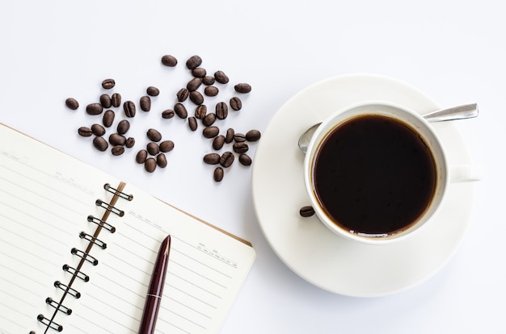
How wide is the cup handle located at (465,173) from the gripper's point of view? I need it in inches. The cup handle located at (465,173) has a width of 0.4 inches.
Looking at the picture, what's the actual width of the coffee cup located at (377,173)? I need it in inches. The breadth of the coffee cup located at (377,173) is about 3.6 inches.
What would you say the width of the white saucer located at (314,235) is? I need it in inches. Edge to edge, the white saucer located at (314,235) spans 6.0 inches.
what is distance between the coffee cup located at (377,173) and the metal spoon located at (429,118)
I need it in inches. As the crow flies, the coffee cup located at (377,173) to the metal spoon located at (429,118) is 2.2 inches.
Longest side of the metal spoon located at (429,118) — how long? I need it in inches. Tip to tip, the metal spoon located at (429,118) measures about 4.7 inches.
